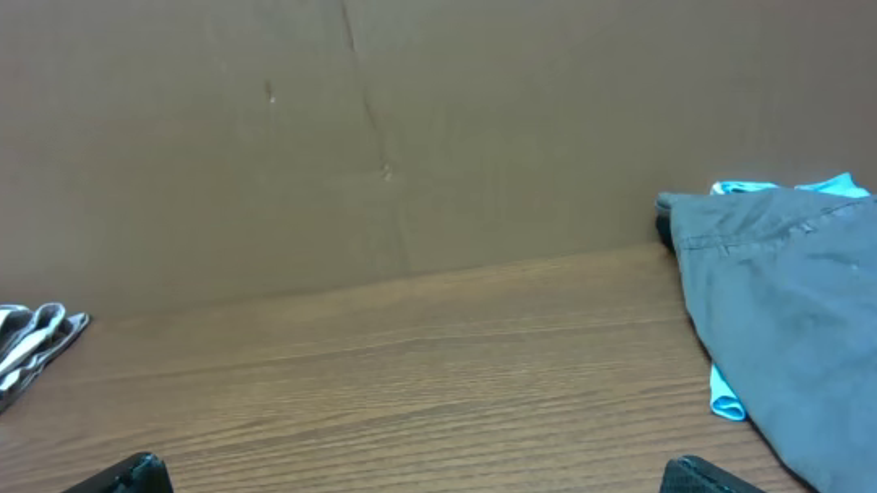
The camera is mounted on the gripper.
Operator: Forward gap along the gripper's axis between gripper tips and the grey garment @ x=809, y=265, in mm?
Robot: 302 mm.
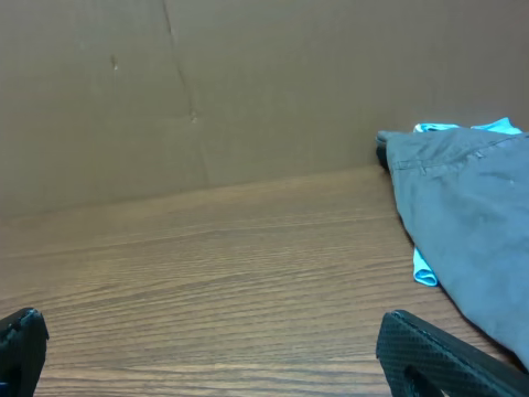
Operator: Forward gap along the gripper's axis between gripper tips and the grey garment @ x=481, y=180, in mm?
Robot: 302 mm.
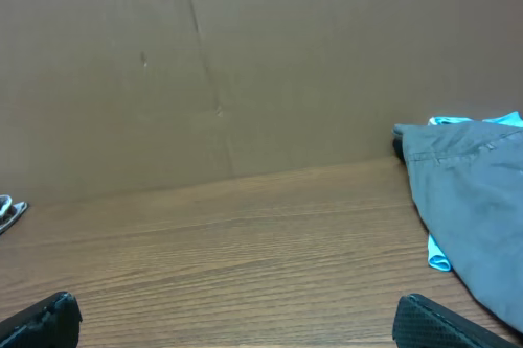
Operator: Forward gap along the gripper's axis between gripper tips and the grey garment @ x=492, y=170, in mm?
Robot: 302 mm.
